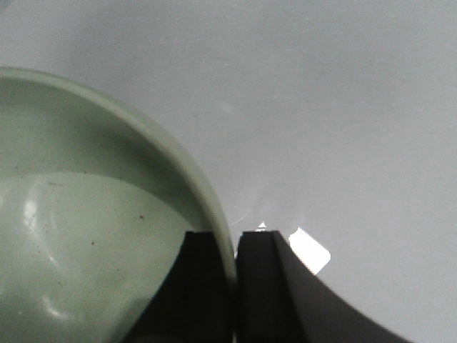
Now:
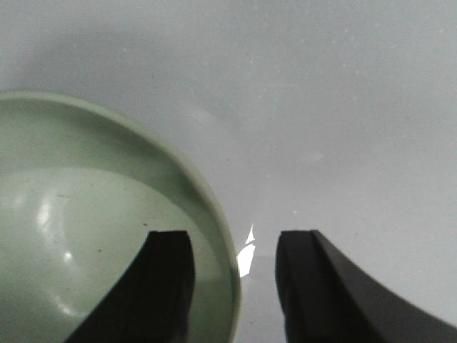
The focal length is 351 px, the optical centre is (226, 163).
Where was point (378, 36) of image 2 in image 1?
[297, 15]
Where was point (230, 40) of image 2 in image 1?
[190, 27]
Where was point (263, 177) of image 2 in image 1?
[223, 130]
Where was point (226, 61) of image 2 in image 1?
[188, 43]
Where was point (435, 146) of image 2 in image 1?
[348, 95]
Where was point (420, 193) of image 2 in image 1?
[340, 132]
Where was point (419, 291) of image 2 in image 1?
[349, 210]
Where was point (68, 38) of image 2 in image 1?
[72, 36]
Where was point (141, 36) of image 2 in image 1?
[124, 30]
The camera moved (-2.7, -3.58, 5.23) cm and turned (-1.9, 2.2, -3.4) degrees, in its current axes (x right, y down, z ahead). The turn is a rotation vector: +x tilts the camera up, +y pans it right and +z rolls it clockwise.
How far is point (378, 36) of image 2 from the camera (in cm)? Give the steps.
Same point in image 1: (297, 15)
Lens distortion: small
Corrected for the turn = (297, 15) rotated by (1.9, -2.2, 3.4) degrees = (293, 6)
Disparity in x = 293 - 378 = -85 px
Pixels from centre = 293 - 226 = 67 px
Depth = (focal length * move right - pixels from centre * move ahead) / disparity = (351 * (-2.7) - 67 * 5.23) / (-85) = (-947.7 - 350.41) / (-85) = -1298.11 / (-85) = 15.3 cm
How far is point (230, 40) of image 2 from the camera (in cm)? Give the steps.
Same point in image 1: (190, 27)
Lens distortion: small
Corrected for the turn = (190, 27) rotated by (1.9, -2.2, 3.4) degrees = (184, 10)
Disparity in x = 184 - 230 = -46 px
Pixels from centre = 184 - 226 = -42 px
Depth = (focal length * move right - pixels from centre * move ahead) / disparity = (351 * (-2.7) - (-42) * 5.23) / (-46) = (-947.7 - (-219.66)) / (-46) = -728.04 / (-46) = 15.8 cm
